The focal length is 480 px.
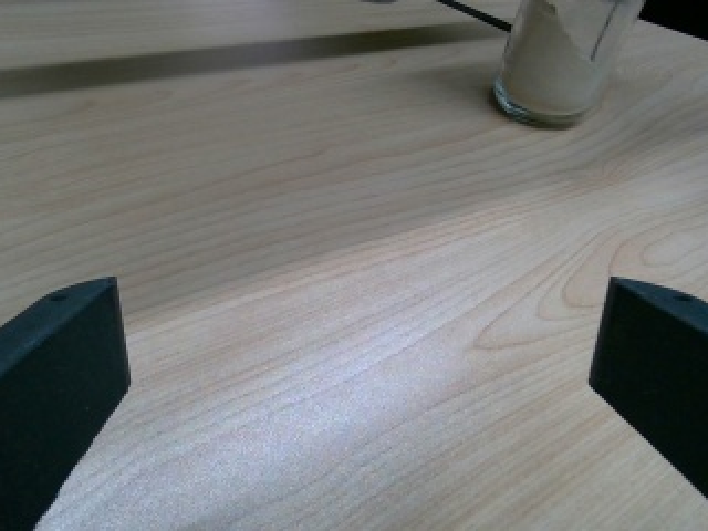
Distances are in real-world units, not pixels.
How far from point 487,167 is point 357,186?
73 millimetres

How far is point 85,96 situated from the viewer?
234 mm

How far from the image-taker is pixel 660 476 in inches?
5.04

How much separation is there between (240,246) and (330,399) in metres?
0.067

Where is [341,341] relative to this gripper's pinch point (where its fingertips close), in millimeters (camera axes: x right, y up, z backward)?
(-3, -16, -30)

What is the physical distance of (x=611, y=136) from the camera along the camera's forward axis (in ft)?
0.960

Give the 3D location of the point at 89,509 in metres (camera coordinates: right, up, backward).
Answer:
(-0.056, -0.052, -0.095)

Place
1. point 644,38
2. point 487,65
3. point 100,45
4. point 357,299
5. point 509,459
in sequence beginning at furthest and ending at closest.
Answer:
point 644,38 → point 487,65 → point 100,45 → point 357,299 → point 509,459

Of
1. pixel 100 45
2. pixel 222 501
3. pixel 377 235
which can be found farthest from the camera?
pixel 100 45

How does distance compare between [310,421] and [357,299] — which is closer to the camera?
[310,421]

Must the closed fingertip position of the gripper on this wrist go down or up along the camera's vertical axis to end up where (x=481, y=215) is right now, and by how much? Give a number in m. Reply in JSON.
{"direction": "up", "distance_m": 0.027}

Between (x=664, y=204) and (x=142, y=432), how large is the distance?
246 millimetres

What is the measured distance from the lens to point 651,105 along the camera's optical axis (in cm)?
34.4

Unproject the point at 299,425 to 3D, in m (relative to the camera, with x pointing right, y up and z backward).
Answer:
(-0.014, -0.040, -0.120)

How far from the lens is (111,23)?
31.5 centimetres

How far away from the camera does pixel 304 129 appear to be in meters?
0.243

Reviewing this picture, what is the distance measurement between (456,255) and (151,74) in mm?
204

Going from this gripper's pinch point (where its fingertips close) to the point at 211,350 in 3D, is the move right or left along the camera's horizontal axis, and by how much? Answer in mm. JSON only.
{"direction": "left", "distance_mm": 40}

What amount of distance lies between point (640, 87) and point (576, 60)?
0.149m

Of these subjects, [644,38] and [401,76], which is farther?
[644,38]

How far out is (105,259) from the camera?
0.494ft

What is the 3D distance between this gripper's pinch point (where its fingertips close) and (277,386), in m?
0.036

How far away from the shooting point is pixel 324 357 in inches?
5.41

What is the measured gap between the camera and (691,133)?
31.3 cm

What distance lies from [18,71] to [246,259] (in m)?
0.197

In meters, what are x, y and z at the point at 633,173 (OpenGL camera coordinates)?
(0.143, 0.047, -0.260)

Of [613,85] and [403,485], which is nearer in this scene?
[403,485]
